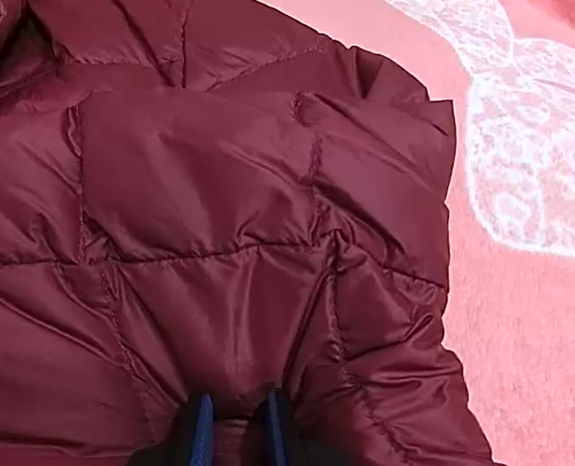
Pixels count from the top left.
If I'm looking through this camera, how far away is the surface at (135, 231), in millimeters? about 123 millimeters
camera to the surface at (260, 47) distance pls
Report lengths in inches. about 7 inches
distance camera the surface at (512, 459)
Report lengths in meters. about 0.12 meters
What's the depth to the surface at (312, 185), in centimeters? about 13 centimeters
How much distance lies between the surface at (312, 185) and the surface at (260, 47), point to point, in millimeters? about 82 millimeters
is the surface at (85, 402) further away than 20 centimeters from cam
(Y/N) N
